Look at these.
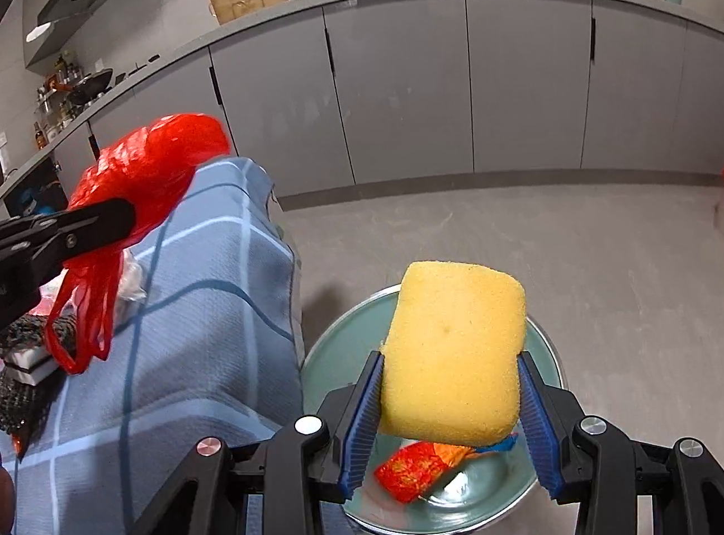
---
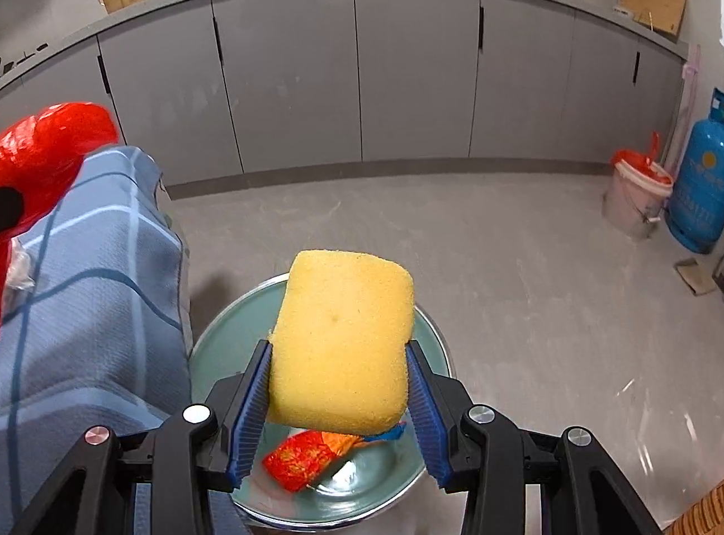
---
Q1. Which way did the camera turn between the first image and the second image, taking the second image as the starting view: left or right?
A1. Left

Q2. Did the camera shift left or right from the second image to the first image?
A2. Left

